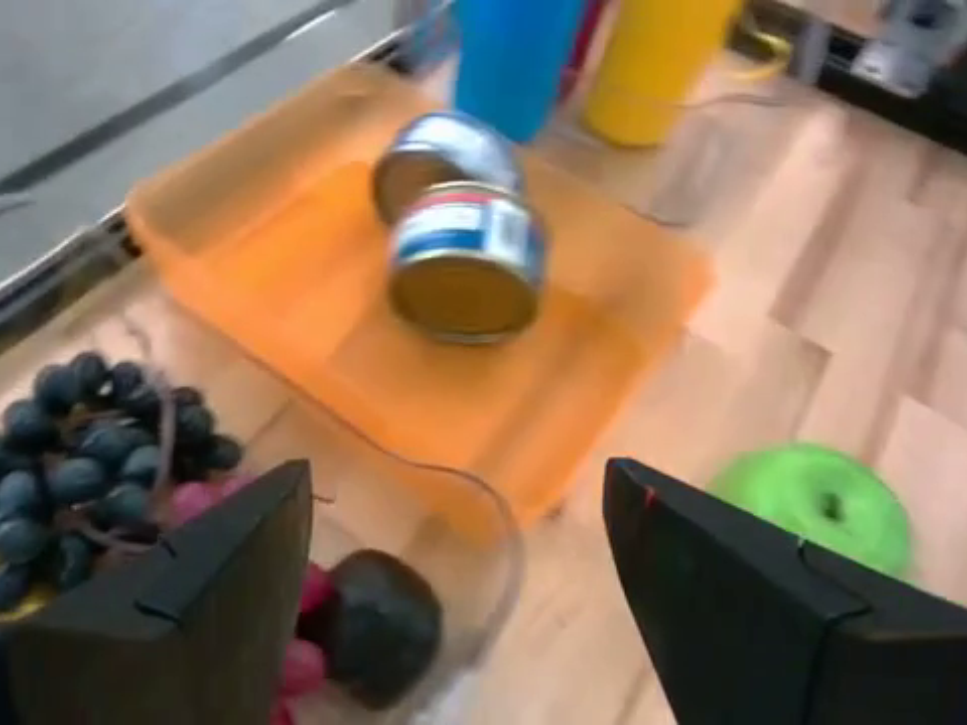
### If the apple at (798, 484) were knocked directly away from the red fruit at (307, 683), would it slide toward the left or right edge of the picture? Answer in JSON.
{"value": "right"}

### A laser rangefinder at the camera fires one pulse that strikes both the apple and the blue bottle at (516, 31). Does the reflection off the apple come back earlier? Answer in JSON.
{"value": "yes"}

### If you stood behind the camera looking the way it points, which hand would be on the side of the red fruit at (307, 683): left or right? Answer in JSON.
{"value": "left"}

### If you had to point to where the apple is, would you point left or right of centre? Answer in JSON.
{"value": "right"}

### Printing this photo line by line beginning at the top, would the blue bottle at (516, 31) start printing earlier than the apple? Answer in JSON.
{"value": "yes"}

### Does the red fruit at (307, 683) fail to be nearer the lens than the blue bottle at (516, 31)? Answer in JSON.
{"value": "no"}

